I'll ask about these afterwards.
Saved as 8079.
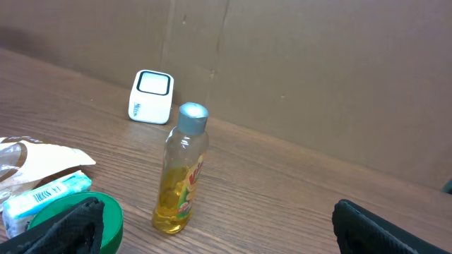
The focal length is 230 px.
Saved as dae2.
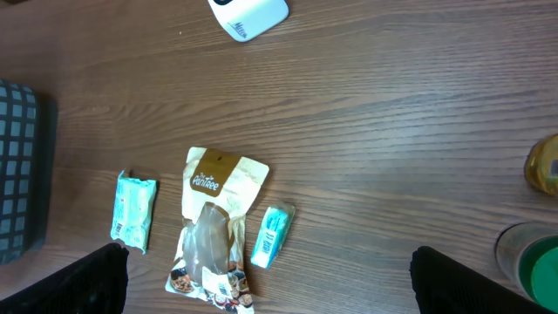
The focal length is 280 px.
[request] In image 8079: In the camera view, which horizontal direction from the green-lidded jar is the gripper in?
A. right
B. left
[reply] A
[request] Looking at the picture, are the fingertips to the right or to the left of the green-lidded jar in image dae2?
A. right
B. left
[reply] B
